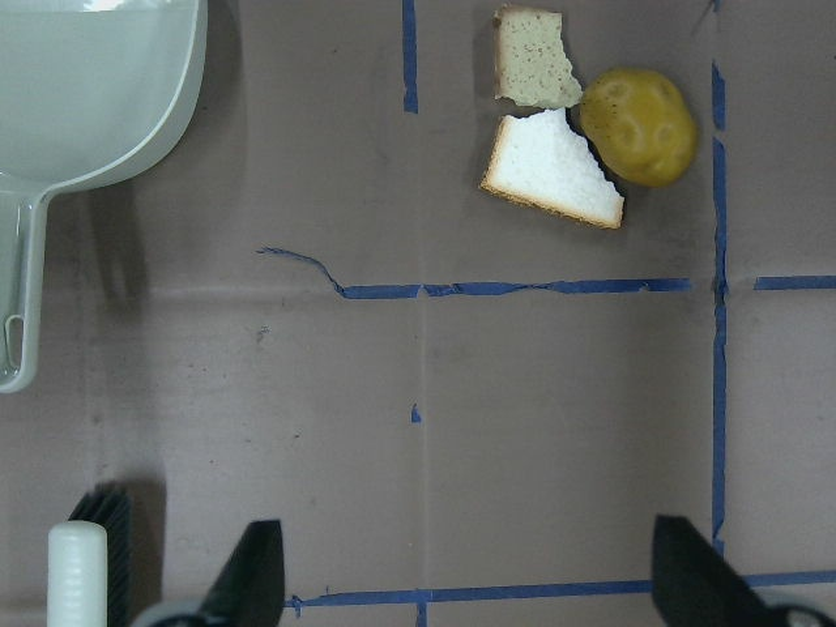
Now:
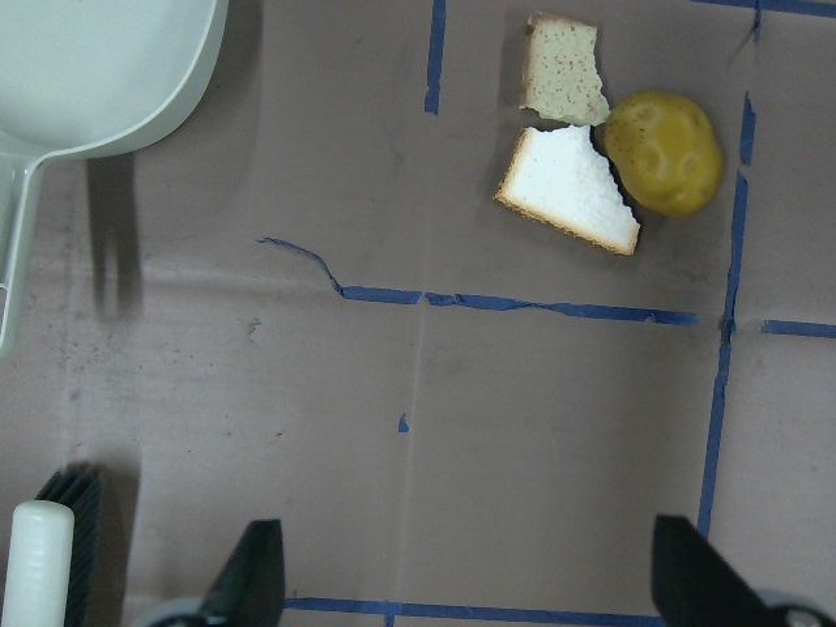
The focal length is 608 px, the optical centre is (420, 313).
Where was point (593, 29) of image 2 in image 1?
[558, 15]
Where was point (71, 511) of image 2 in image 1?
[103, 529]
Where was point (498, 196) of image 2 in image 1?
[484, 185]
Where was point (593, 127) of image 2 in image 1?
[568, 108]
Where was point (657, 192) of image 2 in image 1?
[636, 164]
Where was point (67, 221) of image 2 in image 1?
[73, 251]
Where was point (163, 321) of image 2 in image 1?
[175, 338]
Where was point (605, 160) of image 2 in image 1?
[583, 139]
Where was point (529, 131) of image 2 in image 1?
[507, 119]
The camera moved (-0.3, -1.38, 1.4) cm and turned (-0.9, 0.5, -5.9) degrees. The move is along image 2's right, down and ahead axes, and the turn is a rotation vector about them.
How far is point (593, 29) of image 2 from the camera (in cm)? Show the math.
Match in image 1: (558, 15)
Lens distortion: small
With the camera's turn undone = (558, 15) rotated by (0.9, -0.5, 5.9) degrees = (584, 19)
Disparity in y = 19 − 29 = -10 px
Pixels from centre = 19 − 313 = -294 px
Depth = (focal length × move down − pixels from centre × move ahead) / disparity = (608 × (-1.38) − (-294) × 1.4) / (-10) = (-839.04 − (-411.6)) / (-10) = -427.44 / (-10) = 42.7 cm
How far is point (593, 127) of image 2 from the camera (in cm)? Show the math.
Match in image 1: (568, 108)
Lens distortion: small
With the camera's turn undone = (568, 108) rotated by (0.9, -0.5, 5.9) degrees = (584, 114)
Disparity in y = 114 − 127 = -13 px
Pixels from centre = 114 − 313 = -199 px
Depth = (focal length × move down − pixels from centre × move ahead) / disparity = (608 × (-1.38) − (-199) × 1.4) / (-13) = (-839.04 − (-278.6)) / (-13) = -560.44 / (-13) = 43.1 cm
